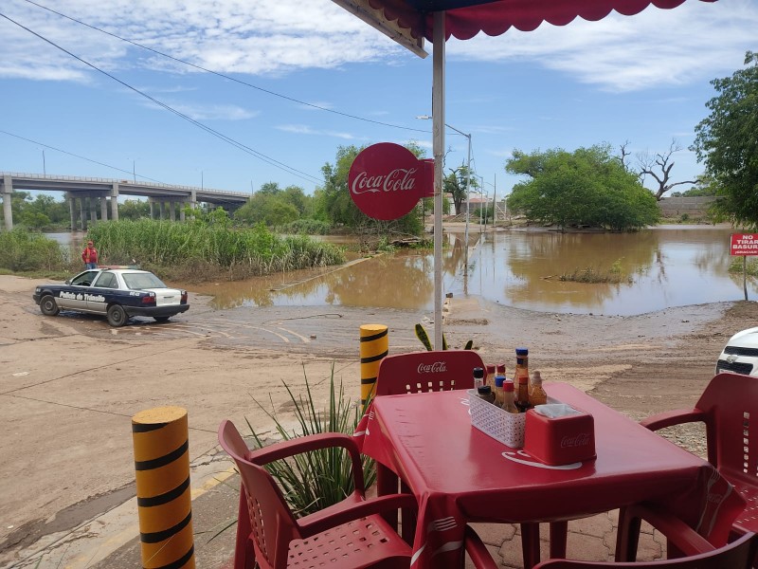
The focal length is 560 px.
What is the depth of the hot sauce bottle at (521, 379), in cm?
242.4
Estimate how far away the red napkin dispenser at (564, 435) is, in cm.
205.5
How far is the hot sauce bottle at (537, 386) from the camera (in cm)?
237.9
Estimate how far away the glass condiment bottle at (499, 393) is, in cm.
235.5
